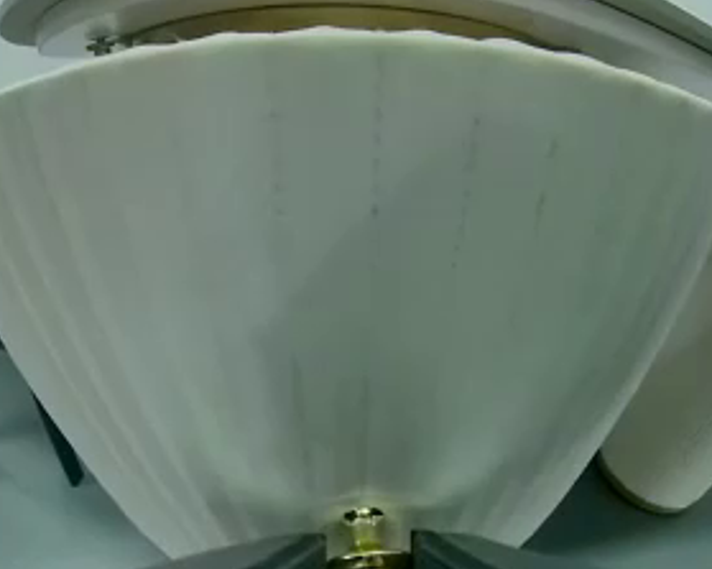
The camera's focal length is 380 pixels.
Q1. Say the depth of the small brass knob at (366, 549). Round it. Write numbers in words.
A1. Nine centimetres.

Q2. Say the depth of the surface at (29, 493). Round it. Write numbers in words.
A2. Sixty-seven centimetres.

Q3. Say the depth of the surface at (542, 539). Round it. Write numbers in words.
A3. Fifty-eight centimetres.

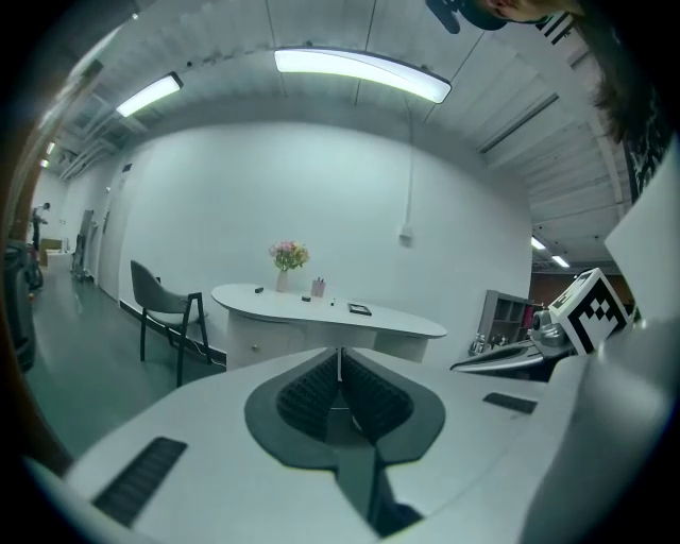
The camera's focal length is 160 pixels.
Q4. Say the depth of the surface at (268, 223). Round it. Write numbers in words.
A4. One hundred fifteen centimetres.

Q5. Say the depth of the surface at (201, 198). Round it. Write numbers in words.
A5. One hundred twelve centimetres.

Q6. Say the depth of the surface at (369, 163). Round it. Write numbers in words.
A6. One hundred twenty-one centimetres.

